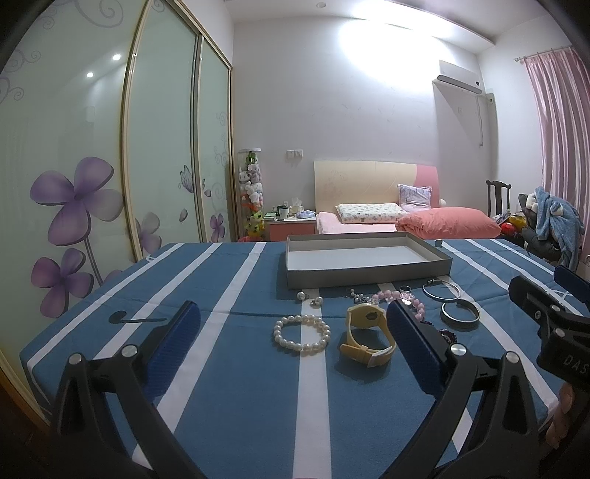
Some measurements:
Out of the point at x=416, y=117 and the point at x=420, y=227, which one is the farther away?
the point at x=416, y=117
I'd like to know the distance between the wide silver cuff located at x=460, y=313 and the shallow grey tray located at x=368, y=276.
0.17 metres
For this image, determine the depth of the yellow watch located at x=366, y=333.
0.25 metres
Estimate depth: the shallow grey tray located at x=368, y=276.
0.36 metres
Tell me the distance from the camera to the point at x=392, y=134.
2.15 metres
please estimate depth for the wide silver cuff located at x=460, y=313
0.25 metres
